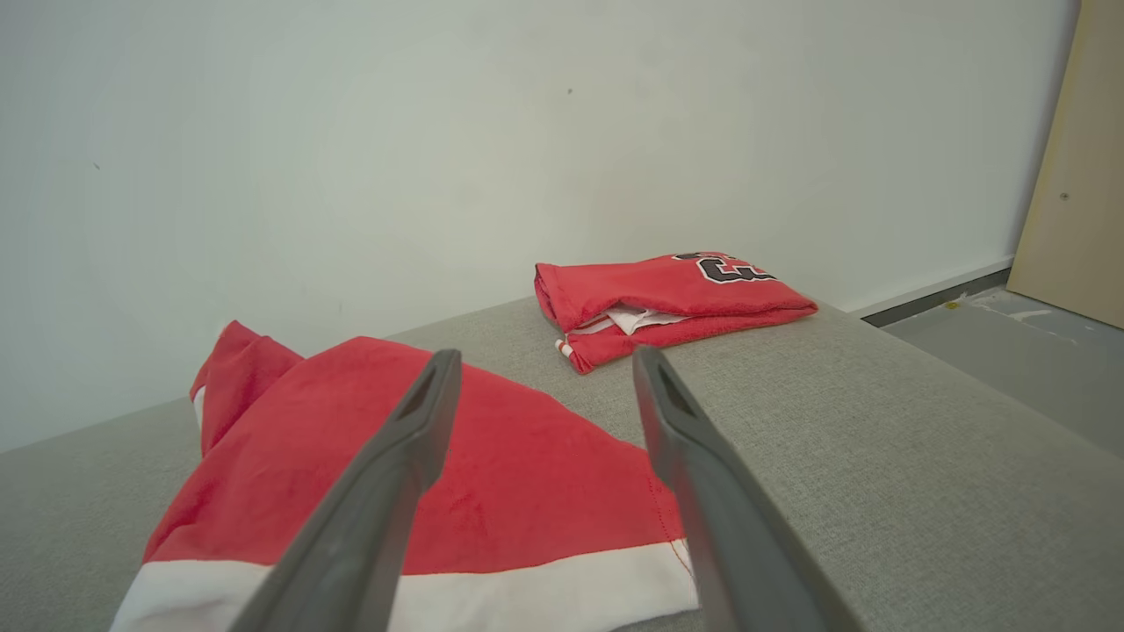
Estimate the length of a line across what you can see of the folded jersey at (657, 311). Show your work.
Physical span ~ 21.2 cm
Edge pixels: (550, 319), (811, 301)
Span in the image = sqrt((811 - 550)**2 + (319 - 301)**2) = 262 px
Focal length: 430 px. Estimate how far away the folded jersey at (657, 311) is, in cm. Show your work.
Distance = focal length * physical span / span in the image = 430 * 21.2 / 262 = 34.8 cm
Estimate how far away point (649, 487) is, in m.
0.21
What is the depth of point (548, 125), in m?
0.56
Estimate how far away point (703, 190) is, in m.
0.65
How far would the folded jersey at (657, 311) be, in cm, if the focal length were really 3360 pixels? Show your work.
Distance = focal length * physical span / span in the image = 3360 * 21.2 / 262 = 271.9 cm
